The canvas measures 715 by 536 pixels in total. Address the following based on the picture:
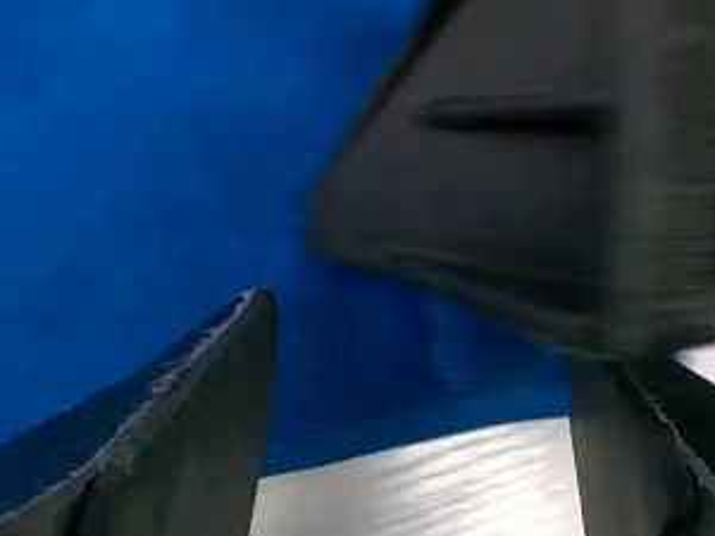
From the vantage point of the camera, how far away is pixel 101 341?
16.4 cm

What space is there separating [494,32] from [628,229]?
0.144 ft

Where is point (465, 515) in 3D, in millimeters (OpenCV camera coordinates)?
(22, 50, 194)

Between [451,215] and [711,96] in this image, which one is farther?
[451,215]

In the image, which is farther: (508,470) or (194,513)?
(508,470)

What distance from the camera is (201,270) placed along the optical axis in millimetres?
169

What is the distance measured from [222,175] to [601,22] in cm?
8.5

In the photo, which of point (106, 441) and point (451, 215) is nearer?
point (106, 441)

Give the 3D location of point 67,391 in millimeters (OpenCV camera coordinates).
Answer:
(-47, 20, 162)

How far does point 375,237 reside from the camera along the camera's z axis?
13.8 cm

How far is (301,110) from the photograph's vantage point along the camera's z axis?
17.2 cm

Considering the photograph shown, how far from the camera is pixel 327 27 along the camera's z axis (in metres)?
0.17

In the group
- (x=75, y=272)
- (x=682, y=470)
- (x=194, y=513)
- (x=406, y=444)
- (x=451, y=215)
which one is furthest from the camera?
(x=406, y=444)

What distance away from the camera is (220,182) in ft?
0.56

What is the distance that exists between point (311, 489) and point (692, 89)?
0.12 metres

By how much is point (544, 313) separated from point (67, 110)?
0.313ft

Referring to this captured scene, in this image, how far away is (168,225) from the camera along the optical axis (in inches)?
6.58

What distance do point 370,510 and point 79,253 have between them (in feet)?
0.24

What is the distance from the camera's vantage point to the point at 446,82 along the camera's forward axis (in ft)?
0.41

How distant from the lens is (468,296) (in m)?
0.12

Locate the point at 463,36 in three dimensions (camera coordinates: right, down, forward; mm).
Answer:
(14, -31, 121)

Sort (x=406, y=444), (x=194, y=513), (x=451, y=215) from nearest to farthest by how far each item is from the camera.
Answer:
(x=194, y=513) → (x=451, y=215) → (x=406, y=444)

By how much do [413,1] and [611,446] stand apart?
106mm
